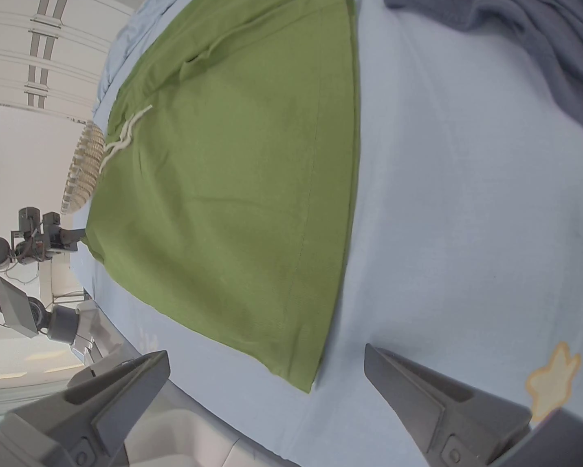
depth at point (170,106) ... 201 mm
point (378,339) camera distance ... 92 mm
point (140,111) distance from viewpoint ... 225 mm
